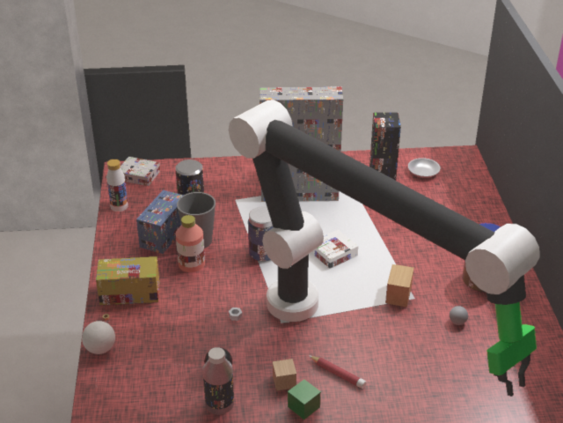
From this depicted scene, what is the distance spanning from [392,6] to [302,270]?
10.910ft

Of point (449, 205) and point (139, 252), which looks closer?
point (139, 252)

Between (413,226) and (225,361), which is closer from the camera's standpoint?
(413,226)

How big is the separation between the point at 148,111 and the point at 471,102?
5.413 ft

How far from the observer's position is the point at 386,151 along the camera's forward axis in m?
2.266

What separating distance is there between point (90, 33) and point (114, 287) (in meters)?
3.307

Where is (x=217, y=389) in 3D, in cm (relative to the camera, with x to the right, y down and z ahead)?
(-11.9, 33.3, 171.8)

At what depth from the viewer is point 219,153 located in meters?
4.060

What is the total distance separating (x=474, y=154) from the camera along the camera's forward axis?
2.480m

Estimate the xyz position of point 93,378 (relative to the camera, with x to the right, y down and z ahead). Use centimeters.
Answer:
(-37.5, 33.3, 183.4)

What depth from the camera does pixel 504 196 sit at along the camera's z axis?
2291 mm

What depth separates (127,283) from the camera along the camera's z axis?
1.973 m

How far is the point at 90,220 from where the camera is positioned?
3.615 m

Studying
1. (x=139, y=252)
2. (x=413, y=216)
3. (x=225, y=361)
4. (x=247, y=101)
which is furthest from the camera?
(x=247, y=101)

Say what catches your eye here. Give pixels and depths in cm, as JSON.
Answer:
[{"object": "box", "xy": [385, 143], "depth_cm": 225.2}, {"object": "bowl", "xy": [423, 167], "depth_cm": 242.2}]

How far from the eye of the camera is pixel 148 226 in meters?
2.112

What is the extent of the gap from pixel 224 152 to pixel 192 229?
2.055 m

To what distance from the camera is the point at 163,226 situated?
82.98 inches
